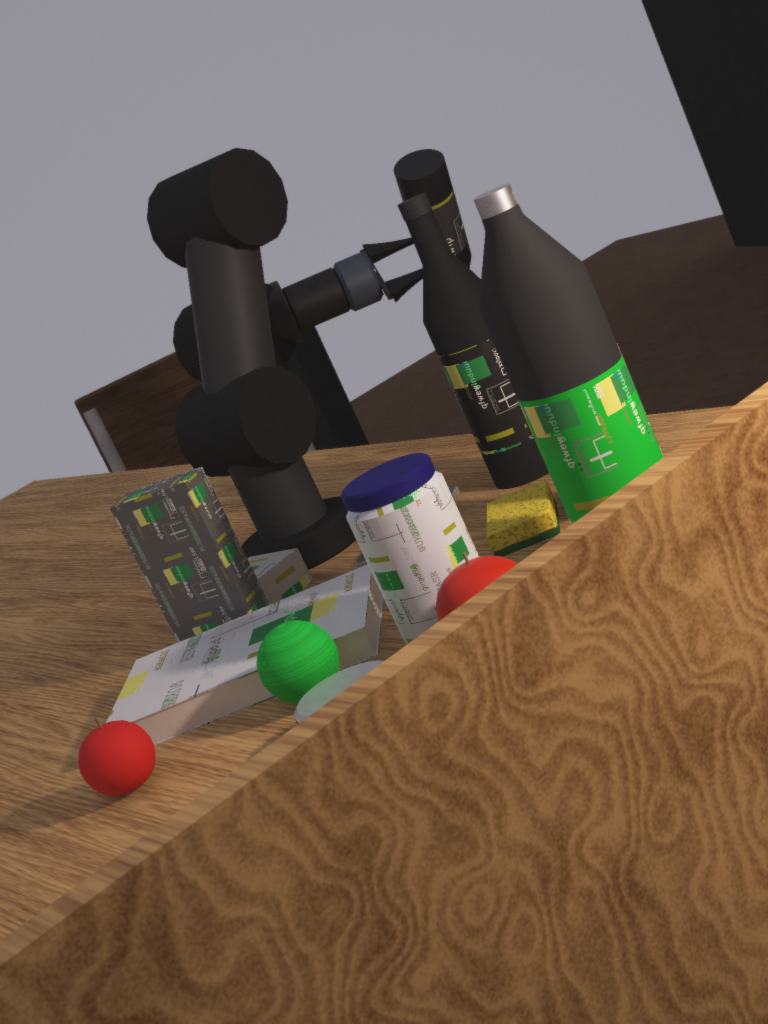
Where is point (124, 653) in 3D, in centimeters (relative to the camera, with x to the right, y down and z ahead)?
(-26.9, 14.7, 166.1)

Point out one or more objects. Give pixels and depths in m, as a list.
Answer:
- sponge (521,519): 1.418 m
- bottle (560,358): 1.209 m

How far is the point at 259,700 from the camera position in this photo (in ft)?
4.42

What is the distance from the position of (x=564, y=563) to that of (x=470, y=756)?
0.10 meters

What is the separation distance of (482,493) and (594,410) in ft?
1.41

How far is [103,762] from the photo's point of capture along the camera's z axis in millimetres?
1252

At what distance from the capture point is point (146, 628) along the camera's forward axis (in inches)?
67.46

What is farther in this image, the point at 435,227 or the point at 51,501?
the point at 51,501

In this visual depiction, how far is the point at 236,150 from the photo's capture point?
1635 millimetres

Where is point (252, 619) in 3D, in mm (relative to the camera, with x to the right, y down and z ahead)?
(-121, 99, 1477)

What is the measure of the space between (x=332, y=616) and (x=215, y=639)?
0.14m

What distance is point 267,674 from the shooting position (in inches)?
50.03

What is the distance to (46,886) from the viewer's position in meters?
1.18

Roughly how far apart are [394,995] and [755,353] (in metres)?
4.22

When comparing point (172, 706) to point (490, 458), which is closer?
point (172, 706)

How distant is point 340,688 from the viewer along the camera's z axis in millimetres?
1191

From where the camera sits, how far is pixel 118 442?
10.998ft

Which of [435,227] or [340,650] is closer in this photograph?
[340,650]
